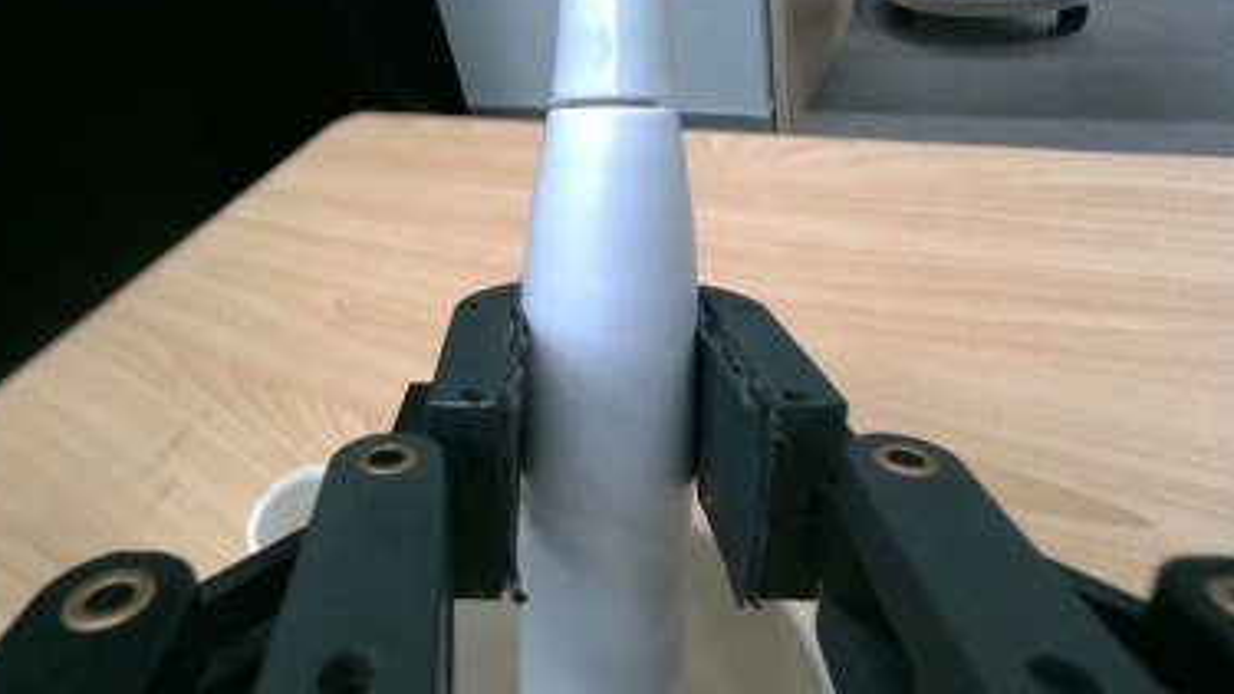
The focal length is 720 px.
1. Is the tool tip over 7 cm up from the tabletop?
yep
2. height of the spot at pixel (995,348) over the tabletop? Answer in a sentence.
Its height is 0.0 cm.
